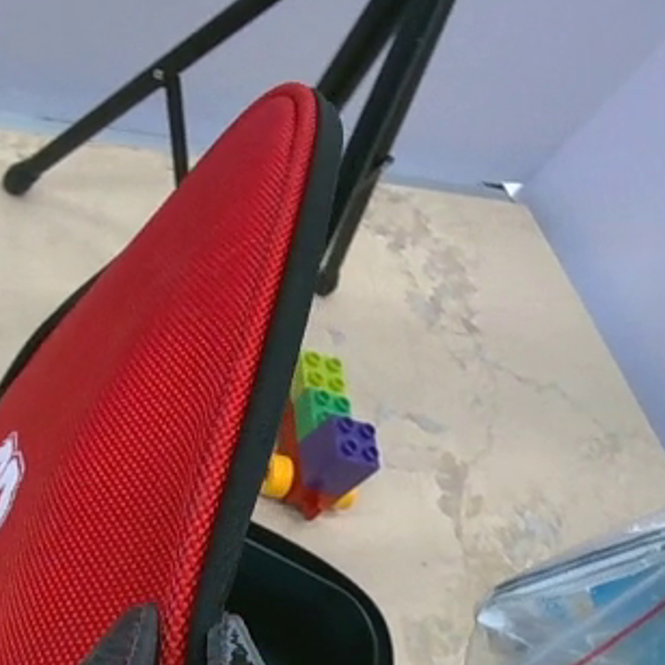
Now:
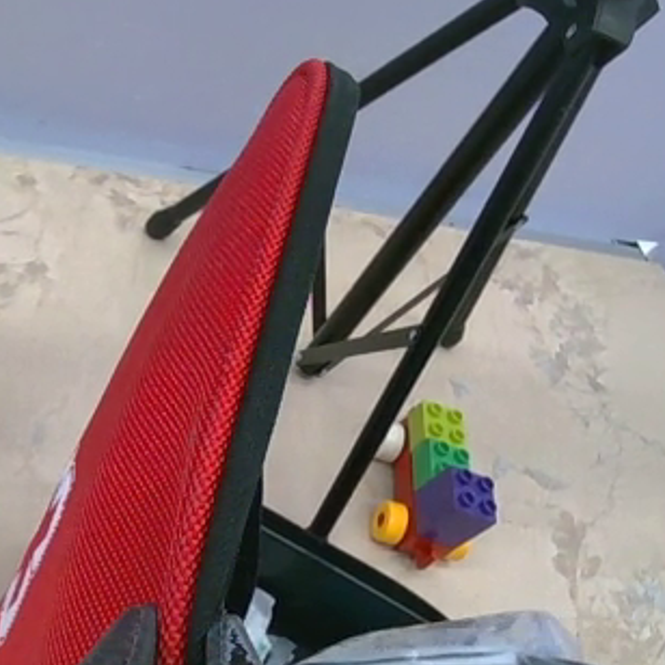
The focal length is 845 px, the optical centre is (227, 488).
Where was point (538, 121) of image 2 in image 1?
[395, 56]
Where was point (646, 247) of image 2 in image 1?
[512, 188]
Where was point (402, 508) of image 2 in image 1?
[287, 460]
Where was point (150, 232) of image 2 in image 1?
[7, 187]
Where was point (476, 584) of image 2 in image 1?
[364, 530]
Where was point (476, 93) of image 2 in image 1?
[337, 34]
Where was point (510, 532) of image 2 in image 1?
[395, 477]
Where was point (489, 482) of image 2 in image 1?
[370, 428]
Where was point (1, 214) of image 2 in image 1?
out of view
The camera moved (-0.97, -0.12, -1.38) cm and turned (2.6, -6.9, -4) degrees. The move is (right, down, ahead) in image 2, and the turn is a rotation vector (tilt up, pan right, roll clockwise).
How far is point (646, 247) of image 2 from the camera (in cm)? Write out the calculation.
Same point in image 1: (512, 188)
Lens distortion: small
Corrected for the turn = (512, 188) rotated by (-2.6, 6.9, 4) degrees = (646, 241)
Parallax in y = 241 - 247 = -6 px, too small to triangulate
Depth ≈ 86.7 cm
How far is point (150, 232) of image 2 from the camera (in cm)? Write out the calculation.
Same point in image 1: (7, 187)
Lens distortion: small
Corrected for the turn = (7, 187) rotated by (-2.6, 6.9, 4) degrees = (134, 225)
Parallax in x = 134 - 150 = -16 px
Pixels from centre = 134 - 227 = -93 px
Depth = (focal length · move right - pixels from centre · move ahead) / parallax = (845 · (-0.97) - (-93) · (-1.38)) / (-16) = (-819.65 - 128.34) / (-16) = -947.99 / (-16) = 59.2 cm
